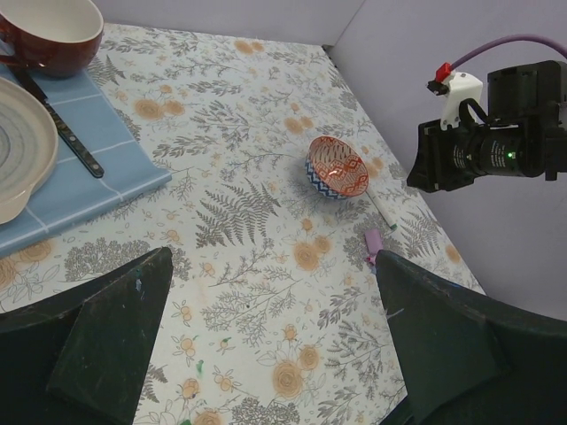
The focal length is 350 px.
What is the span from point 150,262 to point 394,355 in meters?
0.473

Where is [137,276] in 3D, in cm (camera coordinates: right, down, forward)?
(-4.6, 2.0, 11.5)

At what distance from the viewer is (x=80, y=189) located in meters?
0.394

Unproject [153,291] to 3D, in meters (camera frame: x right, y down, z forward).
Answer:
(-0.046, 0.028, 0.129)

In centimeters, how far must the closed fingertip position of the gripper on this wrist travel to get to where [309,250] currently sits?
37.7

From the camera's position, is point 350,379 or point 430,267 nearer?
point 350,379

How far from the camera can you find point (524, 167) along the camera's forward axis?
376 mm

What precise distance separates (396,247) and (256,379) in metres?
0.356

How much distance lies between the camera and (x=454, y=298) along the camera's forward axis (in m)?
0.091

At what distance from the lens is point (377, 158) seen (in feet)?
2.418

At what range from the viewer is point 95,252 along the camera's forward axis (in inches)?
14.68

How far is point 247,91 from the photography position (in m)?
0.632

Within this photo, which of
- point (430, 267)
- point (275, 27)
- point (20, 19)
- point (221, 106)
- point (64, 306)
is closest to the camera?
point (64, 306)

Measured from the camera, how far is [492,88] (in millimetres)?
388

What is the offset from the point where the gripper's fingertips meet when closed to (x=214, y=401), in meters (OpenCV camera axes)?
(-0.063, 0.175, 0.210)

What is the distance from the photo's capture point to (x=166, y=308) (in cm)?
38.1

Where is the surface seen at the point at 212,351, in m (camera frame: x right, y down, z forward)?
(-0.071, 0.150, 0.382)

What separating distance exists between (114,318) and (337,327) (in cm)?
42.1

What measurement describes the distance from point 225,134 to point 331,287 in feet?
0.945

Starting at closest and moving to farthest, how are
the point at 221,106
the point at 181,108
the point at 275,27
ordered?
the point at 181,108, the point at 221,106, the point at 275,27

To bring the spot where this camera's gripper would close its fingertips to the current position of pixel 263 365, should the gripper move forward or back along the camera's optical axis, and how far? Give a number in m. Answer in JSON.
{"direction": "forward", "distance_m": 0.253}

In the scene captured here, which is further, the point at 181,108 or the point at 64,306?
the point at 181,108

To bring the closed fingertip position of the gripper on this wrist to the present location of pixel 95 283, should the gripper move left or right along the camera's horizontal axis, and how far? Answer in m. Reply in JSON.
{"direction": "left", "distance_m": 0.052}

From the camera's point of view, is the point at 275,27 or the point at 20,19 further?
the point at 275,27

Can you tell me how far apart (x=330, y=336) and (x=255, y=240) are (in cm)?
16.4

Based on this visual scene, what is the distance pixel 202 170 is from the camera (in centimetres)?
49.6

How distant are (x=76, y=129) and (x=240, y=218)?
23.5 centimetres
